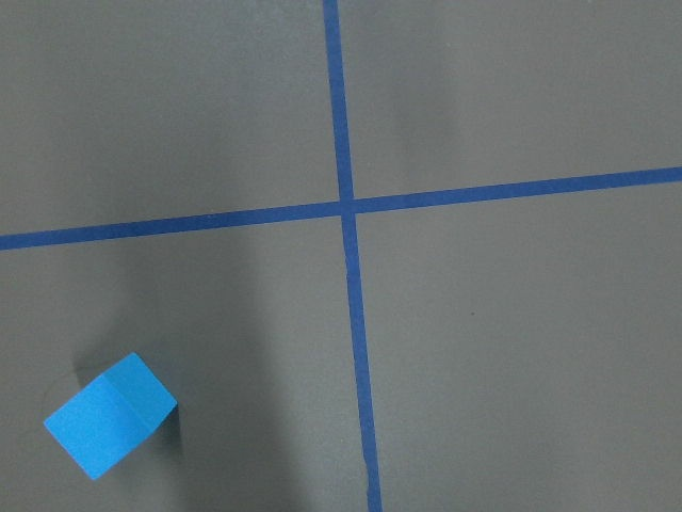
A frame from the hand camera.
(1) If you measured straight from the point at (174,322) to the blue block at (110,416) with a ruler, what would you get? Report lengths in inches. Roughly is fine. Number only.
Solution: 3
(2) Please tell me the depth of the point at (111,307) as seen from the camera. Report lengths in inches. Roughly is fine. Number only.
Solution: 14
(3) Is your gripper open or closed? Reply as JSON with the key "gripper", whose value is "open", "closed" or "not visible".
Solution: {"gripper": "not visible"}
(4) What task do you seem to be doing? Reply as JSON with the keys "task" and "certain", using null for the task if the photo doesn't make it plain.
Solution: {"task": "possibly approaching a blue block to pick it up", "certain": false}
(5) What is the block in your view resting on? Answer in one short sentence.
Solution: The block is on a flat grey surface marked with crossing blue lines.
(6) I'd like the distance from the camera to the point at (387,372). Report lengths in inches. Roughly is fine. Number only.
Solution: 14
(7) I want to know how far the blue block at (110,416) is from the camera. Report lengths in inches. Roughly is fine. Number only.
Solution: 12
